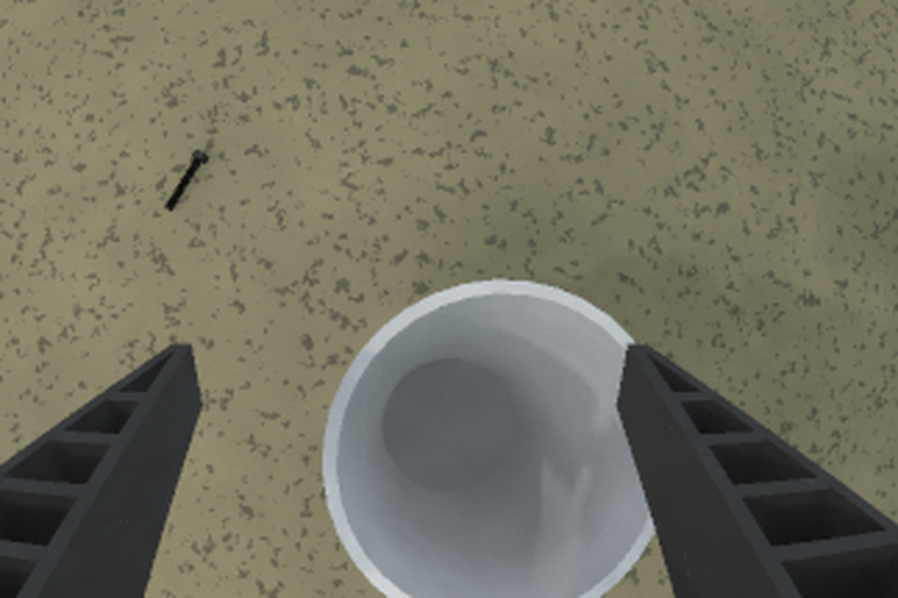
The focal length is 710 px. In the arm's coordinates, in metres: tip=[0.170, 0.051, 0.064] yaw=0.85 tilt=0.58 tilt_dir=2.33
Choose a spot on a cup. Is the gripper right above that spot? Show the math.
Cup: pixel (487, 457)
Where the gripper would land: (392, 375)
Gap right in the picture: about 0.036 m
Gap up in the picture: about -0.030 m
Picture right, in the arm's axes = (cos(yaw), sin(yaw)) = (cos(0.85), sin(0.85)) = (0.660, 0.751)
Picture up, in the arm's axes = (-sin(yaw), cos(yaw)) = (-0.751, 0.660)
Move = gap right * picture right + gap up * picture up = 0.036 * (0.660, 0.751) + (-0.030) * (-0.751, 0.660) = (0.046, 0.007) m
New position = tip + move = (0.170, 0.051) + (0.046, 0.007) = (0.216, 0.058) m
Distance to move = sqrt(0.046^2 + 0.007^2) = 0.047 m
Lined up (within 0.02 m)? 0.047 >= 0.02, so no
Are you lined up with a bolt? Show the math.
Bolt: pixel (187, 176)
Where the gripper would land: (392, 375)
Gap right in the picture: about -0.077 m
Gap up in the picture: about 0.075 m
Picture right, in the arm's axes = (cos(yaw), sin(yaw)) = (cos(0.85), sin(0.85)) = (0.660, 0.751)
Picture up, in the arm's axes = (-sin(yaw), cos(yaw)) = (-0.751, 0.660)
Move = gap right * picture right + gap up * picture up = -0.077 * (0.660, 0.751) + 0.075 * (-0.751, 0.660) = (-0.107, -0.008) m
New position = tip + move = (0.170, 0.051) + (-0.107, -0.008) = (0.063, 0.043) m
Distance to move = sqrt((-0.107)^2 + (-0.008)^2) = 0.107 m
Lined up (within 0.02 m)? 0.107 >= 0.02, so no
